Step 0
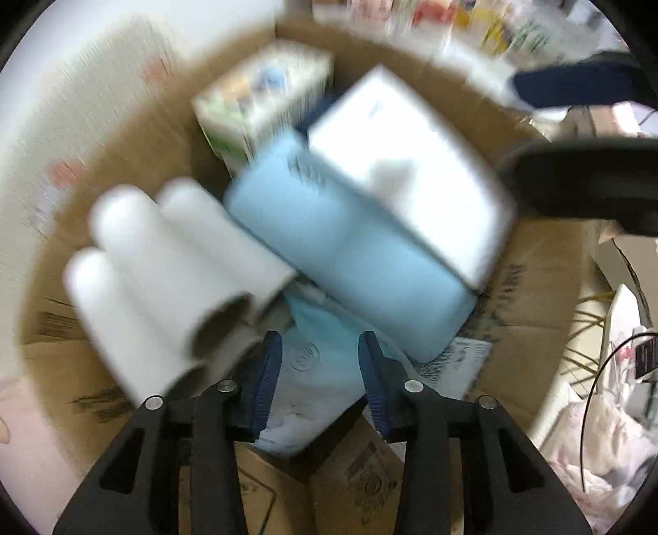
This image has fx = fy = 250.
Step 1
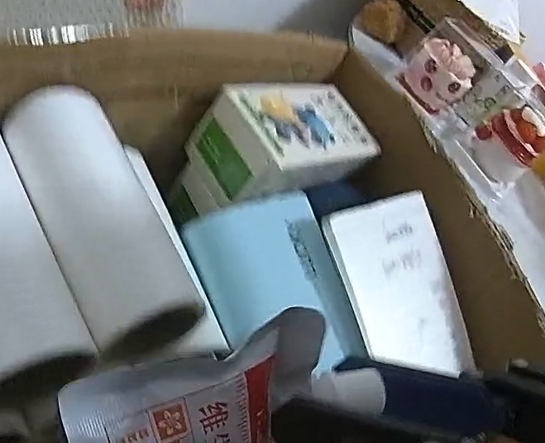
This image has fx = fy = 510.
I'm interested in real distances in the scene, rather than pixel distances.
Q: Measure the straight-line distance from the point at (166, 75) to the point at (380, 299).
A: distance from the point at (166, 75) to the point at (380, 299) is roughly 13.6cm
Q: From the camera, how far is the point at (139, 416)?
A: The scene depth at the point at (139, 416) is 10.7cm.
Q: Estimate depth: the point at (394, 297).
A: The camera sees the point at (394, 297) at a depth of 23.1cm.
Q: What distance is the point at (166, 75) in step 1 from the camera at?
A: Looking through the camera, the point at (166, 75) in step 1 is about 21.8cm away.
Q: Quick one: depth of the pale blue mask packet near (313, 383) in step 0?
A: Measured from the camera, the pale blue mask packet near (313, 383) in step 0 is 15.4cm away.
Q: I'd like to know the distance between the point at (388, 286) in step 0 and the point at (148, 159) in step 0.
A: The direct distance between the point at (388, 286) in step 0 and the point at (148, 159) in step 0 works out to 17.9cm.
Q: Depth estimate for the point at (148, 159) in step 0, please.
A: The depth of the point at (148, 159) in step 0 is 12.9cm.
